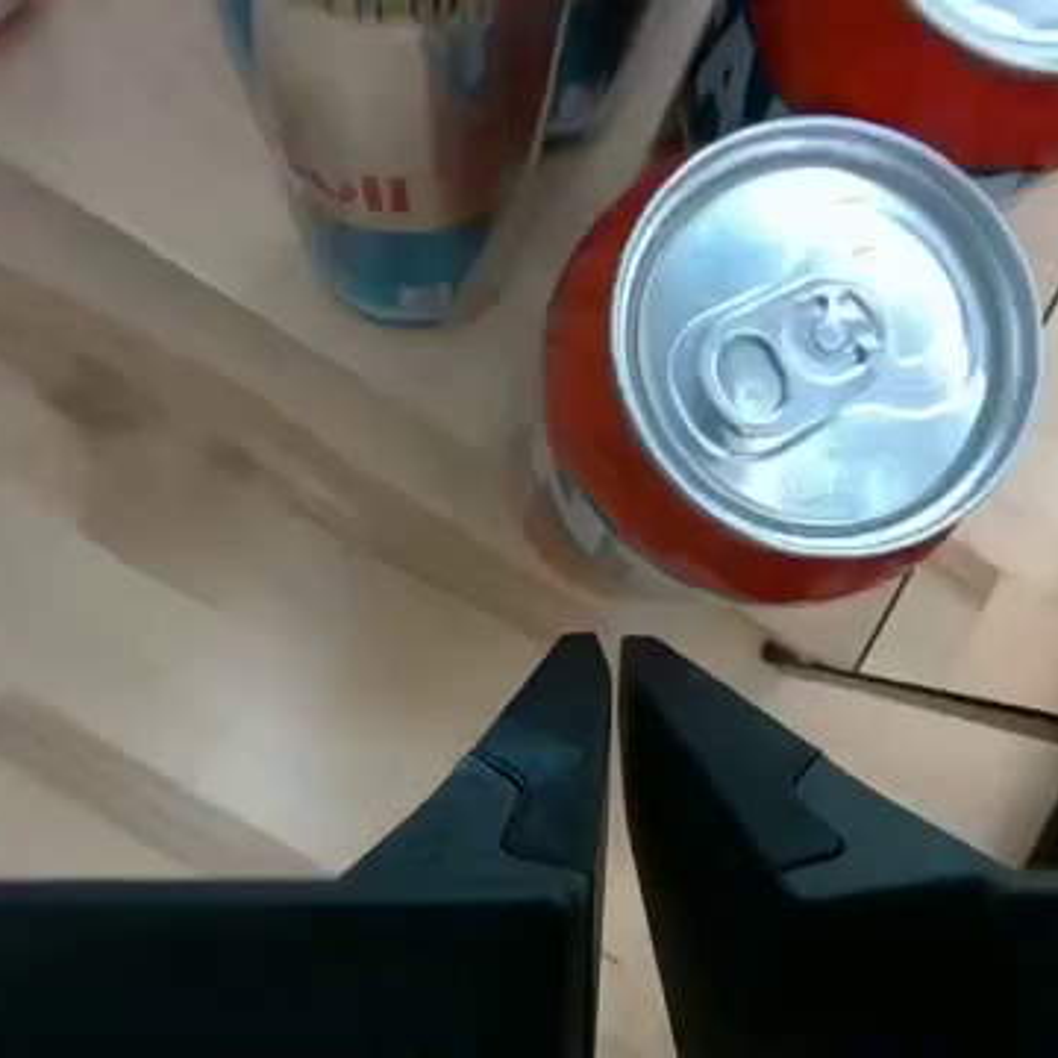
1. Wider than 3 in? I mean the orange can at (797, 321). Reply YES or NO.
NO
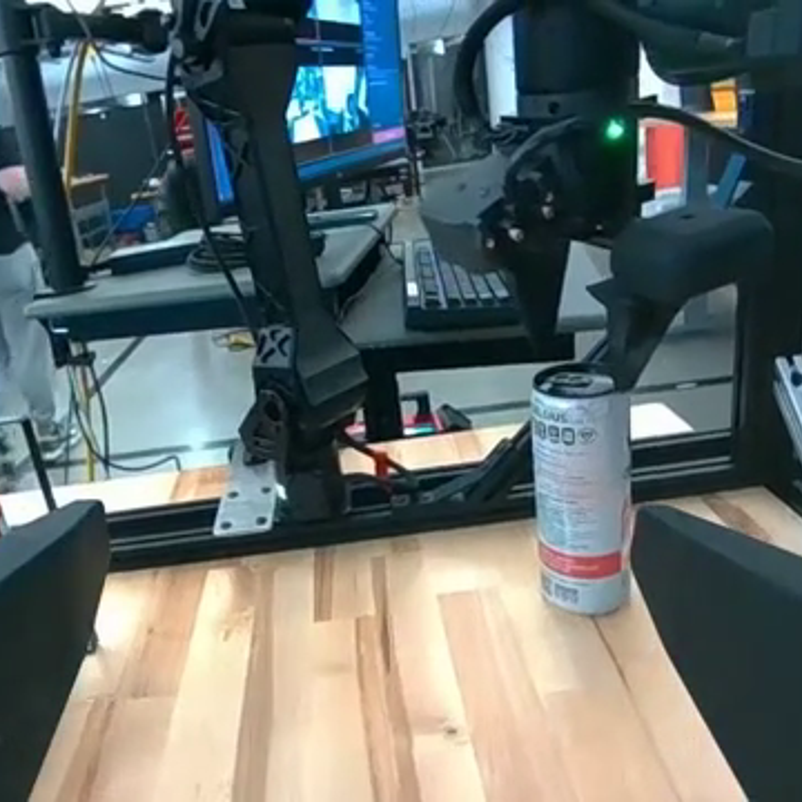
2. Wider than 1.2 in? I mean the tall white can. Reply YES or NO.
YES
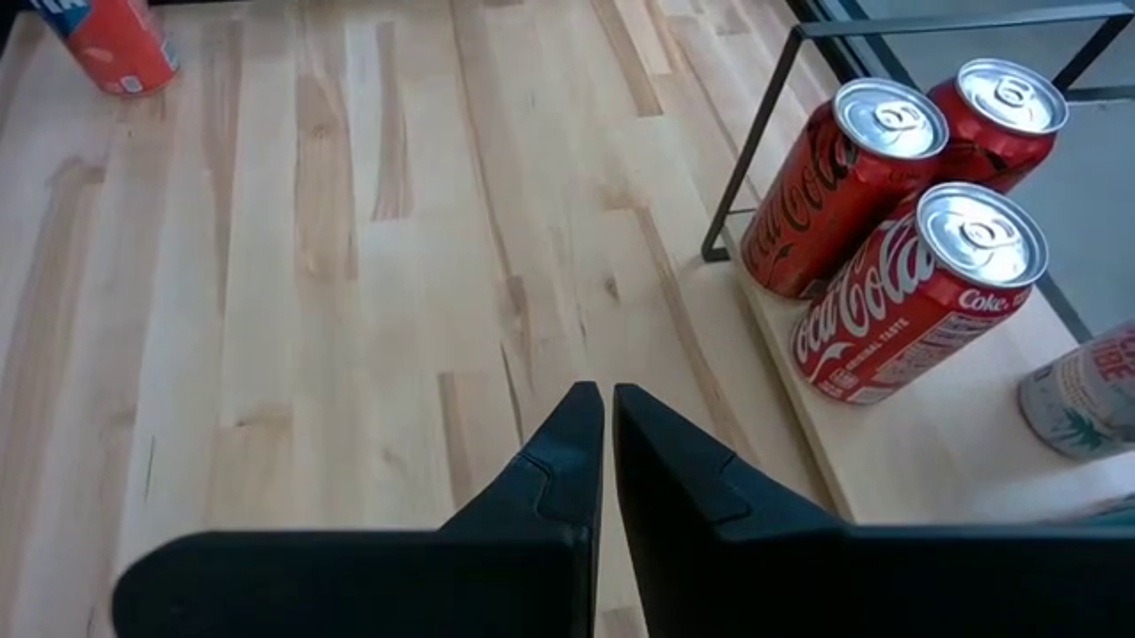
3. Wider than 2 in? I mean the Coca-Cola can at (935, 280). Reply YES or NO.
YES
